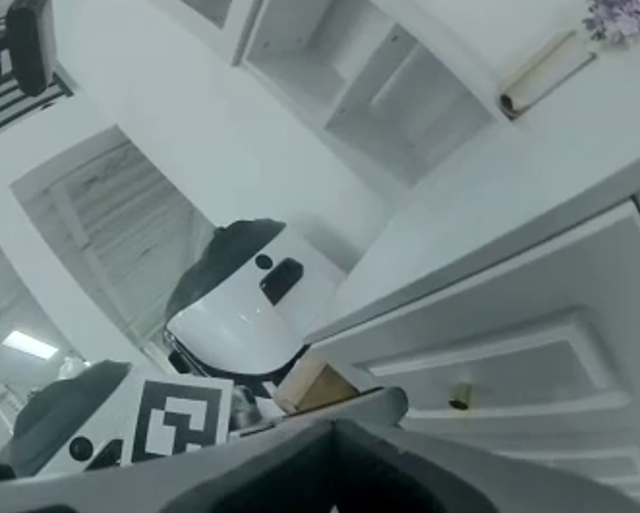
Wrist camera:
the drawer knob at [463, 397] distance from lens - 243 mm
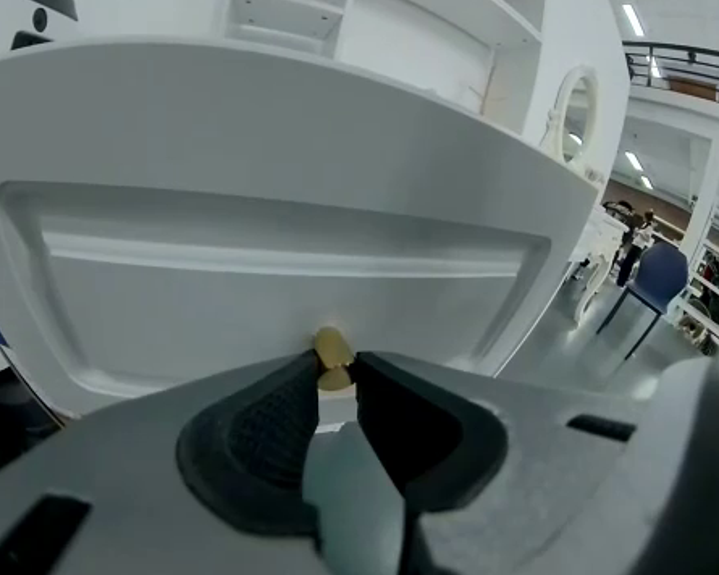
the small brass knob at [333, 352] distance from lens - 113 mm
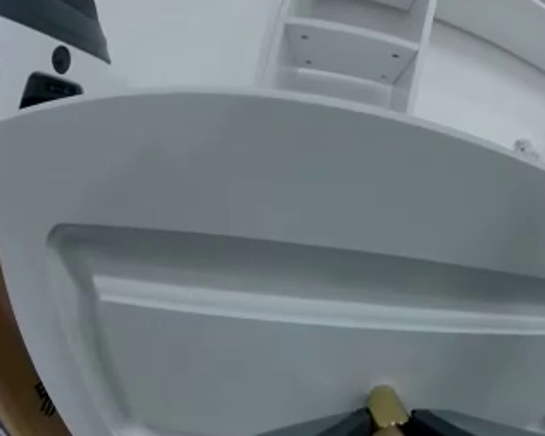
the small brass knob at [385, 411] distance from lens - 79 mm
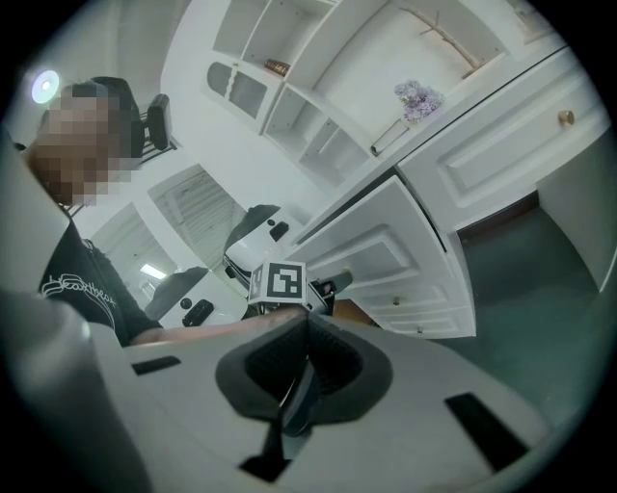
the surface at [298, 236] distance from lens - 451 mm
